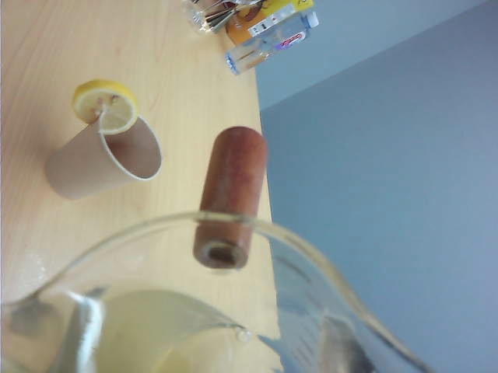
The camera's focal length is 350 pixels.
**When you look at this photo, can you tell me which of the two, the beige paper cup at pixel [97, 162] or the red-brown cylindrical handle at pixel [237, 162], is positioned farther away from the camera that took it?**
Of the beige paper cup at pixel [97, 162] and the red-brown cylindrical handle at pixel [237, 162], the camera is farther from the beige paper cup.

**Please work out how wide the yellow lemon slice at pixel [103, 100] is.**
To grasp the yellow lemon slice at pixel [103, 100], the gripper must open about 3.9 cm.

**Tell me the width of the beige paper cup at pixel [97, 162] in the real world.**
The span of the beige paper cup at pixel [97, 162] from edge to edge is 6.2 cm.

